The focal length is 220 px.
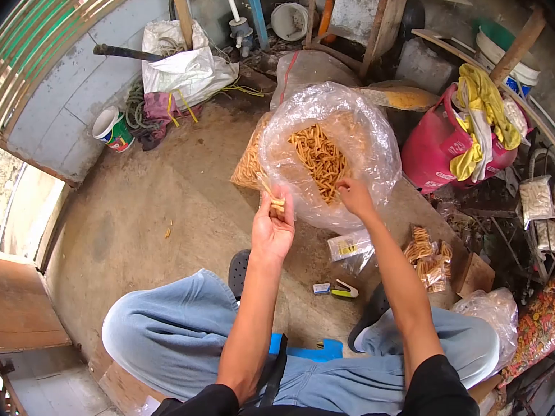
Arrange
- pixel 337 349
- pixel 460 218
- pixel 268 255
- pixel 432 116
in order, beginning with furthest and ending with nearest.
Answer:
1. pixel 460 218
2. pixel 337 349
3. pixel 432 116
4. pixel 268 255

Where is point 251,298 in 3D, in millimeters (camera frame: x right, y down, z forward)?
(-43, 147, 339)

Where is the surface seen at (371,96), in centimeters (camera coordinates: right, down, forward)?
(27.7, -33.4, 55.1)

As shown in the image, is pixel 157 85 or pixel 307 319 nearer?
pixel 307 319

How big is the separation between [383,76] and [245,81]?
0.689 meters

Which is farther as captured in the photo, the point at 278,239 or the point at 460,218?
the point at 460,218

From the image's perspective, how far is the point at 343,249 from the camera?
681 mm

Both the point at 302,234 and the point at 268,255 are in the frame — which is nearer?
the point at 268,255

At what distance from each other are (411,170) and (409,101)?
274 millimetres

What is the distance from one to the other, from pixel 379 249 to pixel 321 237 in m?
0.325

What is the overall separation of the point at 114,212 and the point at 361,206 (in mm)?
1014

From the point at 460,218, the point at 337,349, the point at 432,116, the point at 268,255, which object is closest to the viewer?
the point at 268,255

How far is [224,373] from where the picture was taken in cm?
28.0

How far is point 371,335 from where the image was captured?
1.620 feet

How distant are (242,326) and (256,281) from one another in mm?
82

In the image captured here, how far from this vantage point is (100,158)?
2.988ft

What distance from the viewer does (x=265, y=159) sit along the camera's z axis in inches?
20.67

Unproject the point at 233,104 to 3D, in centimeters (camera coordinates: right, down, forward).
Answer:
(-19.4, -45.8, 89.0)

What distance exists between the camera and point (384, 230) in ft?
1.338

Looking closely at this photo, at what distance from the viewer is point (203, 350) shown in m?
0.301

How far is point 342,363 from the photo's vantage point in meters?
0.365

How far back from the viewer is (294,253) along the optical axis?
71.4cm

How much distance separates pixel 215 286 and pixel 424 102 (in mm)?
804
